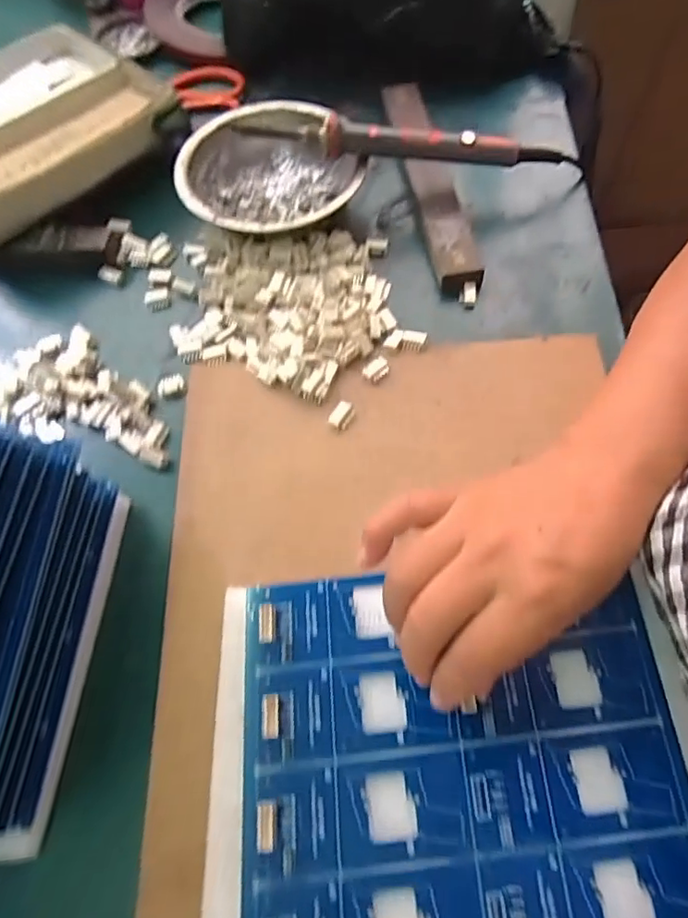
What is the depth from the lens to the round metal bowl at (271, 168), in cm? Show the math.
Opposite edges: (174, 167), (368, 167)
Real size across the line of sight ≈ 14.2 cm
Size in the image = 368 − 174 = 194 px
Focal length ≈ 550 px
Depth = focal length × real size / size in the image = 550 × 14.2 / 194 = 40.3 cm
